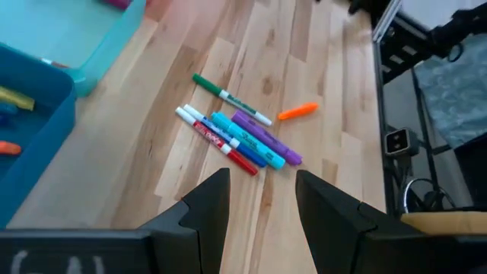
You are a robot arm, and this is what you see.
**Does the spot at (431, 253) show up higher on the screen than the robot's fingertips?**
no

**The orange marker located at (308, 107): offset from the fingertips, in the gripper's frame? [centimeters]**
right: 10, then down: 4, then forward: 32

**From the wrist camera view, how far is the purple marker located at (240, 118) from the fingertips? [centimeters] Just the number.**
25

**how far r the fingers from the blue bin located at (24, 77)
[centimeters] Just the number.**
27

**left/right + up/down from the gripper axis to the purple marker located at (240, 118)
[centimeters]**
left: 2, then down: 4

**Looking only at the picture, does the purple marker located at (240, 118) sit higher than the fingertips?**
yes

